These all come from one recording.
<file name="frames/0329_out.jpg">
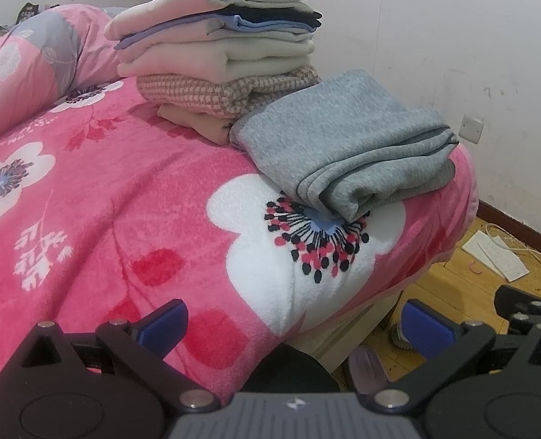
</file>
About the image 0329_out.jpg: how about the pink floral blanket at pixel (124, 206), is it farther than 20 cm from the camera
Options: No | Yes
Yes
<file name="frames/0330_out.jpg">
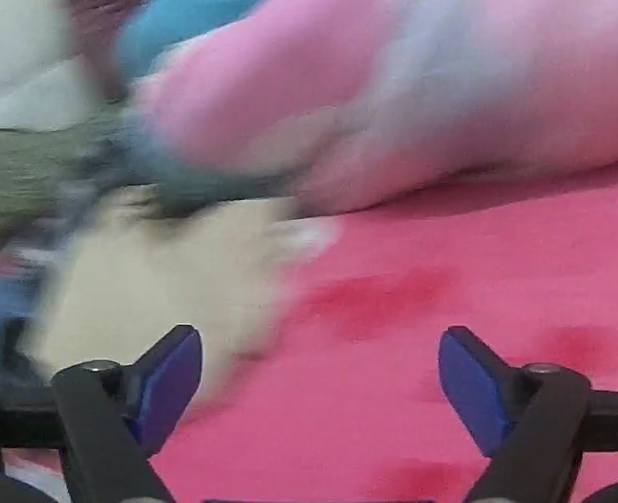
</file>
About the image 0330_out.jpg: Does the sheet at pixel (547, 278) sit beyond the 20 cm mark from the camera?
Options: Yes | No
Yes
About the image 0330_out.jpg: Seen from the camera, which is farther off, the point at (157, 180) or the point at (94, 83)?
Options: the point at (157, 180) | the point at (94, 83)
the point at (94, 83)
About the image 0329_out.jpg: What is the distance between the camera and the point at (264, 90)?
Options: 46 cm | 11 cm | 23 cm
46 cm
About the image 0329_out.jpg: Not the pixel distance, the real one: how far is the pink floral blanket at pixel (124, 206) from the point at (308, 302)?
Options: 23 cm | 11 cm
23 cm
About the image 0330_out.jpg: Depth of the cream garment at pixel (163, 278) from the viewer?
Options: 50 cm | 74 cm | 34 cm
50 cm
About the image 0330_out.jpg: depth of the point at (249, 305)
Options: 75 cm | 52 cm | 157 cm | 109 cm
52 cm
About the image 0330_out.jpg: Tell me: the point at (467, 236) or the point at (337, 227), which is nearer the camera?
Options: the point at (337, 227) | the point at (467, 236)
the point at (467, 236)
